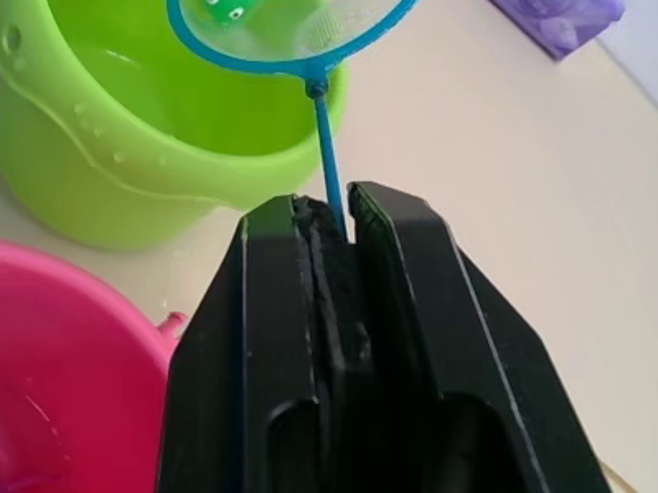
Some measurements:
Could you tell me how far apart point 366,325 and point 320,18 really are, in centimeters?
around 13.2 cm
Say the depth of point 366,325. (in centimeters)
around 6.8 cm
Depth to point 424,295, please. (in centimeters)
around 6.5 cm
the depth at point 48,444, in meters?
around 0.184 m
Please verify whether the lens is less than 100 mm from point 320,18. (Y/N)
N
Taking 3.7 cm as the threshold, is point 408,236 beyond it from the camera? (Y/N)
Y
